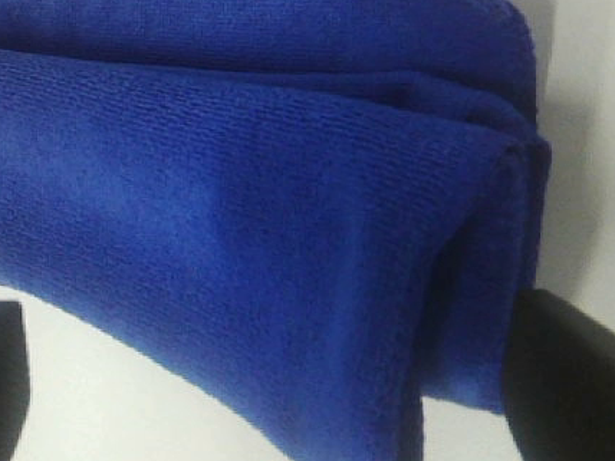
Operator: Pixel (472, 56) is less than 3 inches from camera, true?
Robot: no
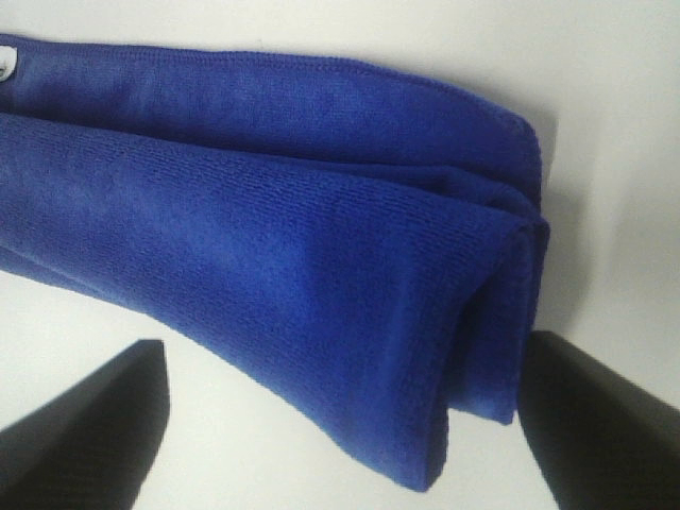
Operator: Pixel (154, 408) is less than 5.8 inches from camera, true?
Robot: yes
